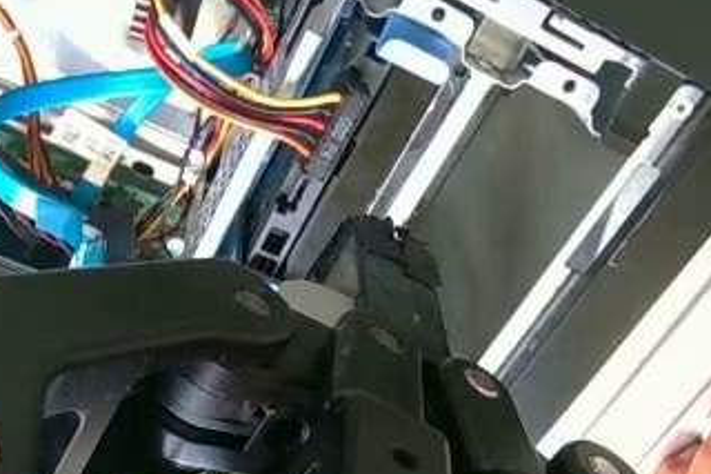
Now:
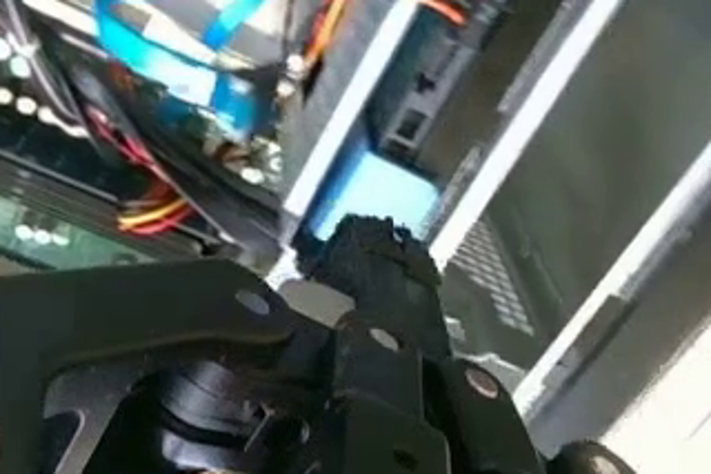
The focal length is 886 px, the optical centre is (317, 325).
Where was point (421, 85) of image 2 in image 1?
[282, 207]
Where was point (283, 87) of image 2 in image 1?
[187, 177]
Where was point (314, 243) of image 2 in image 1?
hidden
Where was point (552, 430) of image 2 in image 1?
out of view
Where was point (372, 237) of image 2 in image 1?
on the gripper
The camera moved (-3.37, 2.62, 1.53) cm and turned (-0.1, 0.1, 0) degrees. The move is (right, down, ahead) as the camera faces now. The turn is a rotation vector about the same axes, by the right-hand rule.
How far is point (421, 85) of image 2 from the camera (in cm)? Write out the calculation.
In image 1: (282, 207)
Lens distortion: small
Without the rotation = (282, 207) rotated by (0.1, -0.1, 0) degrees = (280, 205)
Disparity in x = 280 - 421 = -141 px
Pixels from centre = 280 - 317 = -37 px
Depth = (focal length * move right - pixels from centre * move ahead) / disparity = (886 * (-3.37) - (-37) * 1.53) / (-141) = (-2985.82 - (-56.61)) / (-141) = -2929.21 / (-141) = 20.8 cm
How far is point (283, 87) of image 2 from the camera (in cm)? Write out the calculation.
In image 1: (187, 177)
Lens distortion: small
Without the rotation = (187, 177) rotated by (0.1, -0.1, 0) degrees = (185, 175)
Disparity in x = 185 - 283 = -98 px
Pixels from centre = 185 - 317 = -132 px
Depth = (focal length * move right - pixels from centre * move ahead) / disparity = (886 * (-3.37) - (-132) * 1.53) / (-98) = (-2985.82 - (-201.96)) / (-98) = -2783.86 / (-98) = 28.4 cm
